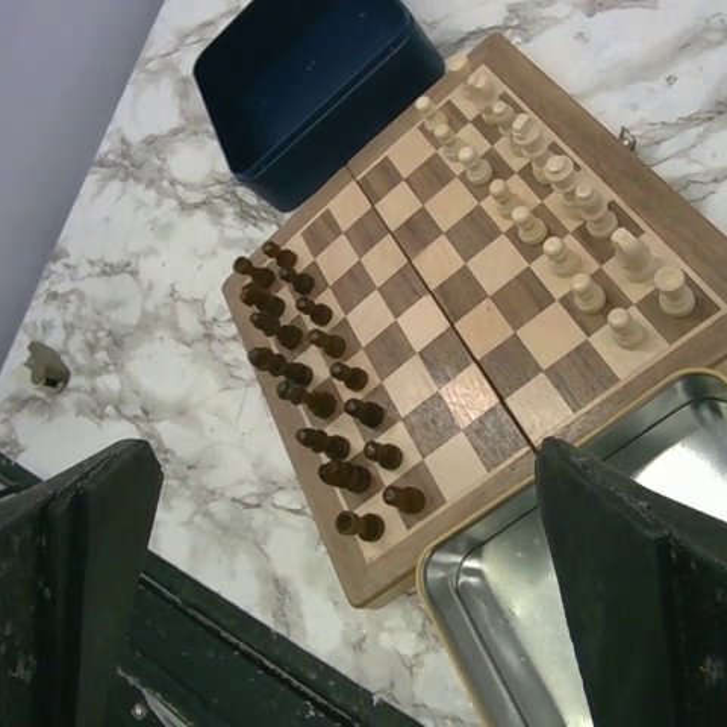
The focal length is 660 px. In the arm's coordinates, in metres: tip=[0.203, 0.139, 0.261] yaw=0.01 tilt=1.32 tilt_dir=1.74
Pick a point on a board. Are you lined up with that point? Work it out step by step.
Board: pixel (499, 370)
Going straight down, the gripper lands at: (614, 560)
Offset right in the picture ≈ -0.043 m
Offset up in the picture ≈ 0.108 m
Picture right, in the arm's axes = (cos(yaw), sin(yaw)) = (cos(0.01), sin(0.01)) = (1.000, 0.010)
Picture up, in the arm's axes = (-sin(yaw), cos(yaw)) = (-0.010, 1.000)
Move = offset right · picture right + offset up · picture up = -0.043 · (1.000, 0.010) + 0.108 · (-0.010, 1.000) = (-0.044, 0.108) m
Target = tip + move = (0.203, 0.139) + (-0.044, 0.108) = (0.159, 0.247) m
Distance to move = √((-0.044)² + 0.108²) = 0.117 m
Lined up (within 0.02 m)? 0.117 ≥ 0.02, so no
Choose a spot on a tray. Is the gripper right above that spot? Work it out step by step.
Tray: pixel (691, 435)
Going straight down, the gripper lands at: (614, 560)
Offset right in the picture ≈ 0.050 m
Offset up in the picture ≈ 0.059 m
Picture right, in the arm's axes = (cos(yaw), sin(yaw)) = (cos(0.01), sin(0.01)) = (1.000, 0.010)
Picture up, in the arm's axes = (-sin(yaw), cos(yaw)) = (-0.010, 1.000)
Move = offset right · picture right + offset up · picture up = 0.050 · (1.000, 0.010) + 0.059 · (-0.010, 1.000) = (0.049, 0.059) m
Target = tip + move = (0.203, 0.139) + (0.049, 0.059) = (0.252, 0.198) m
Distance to move = √(0.049² + 0.059²) = 0.077 m
Lined up (within 0.02 m)? 0.077 ≥ 0.02, so no
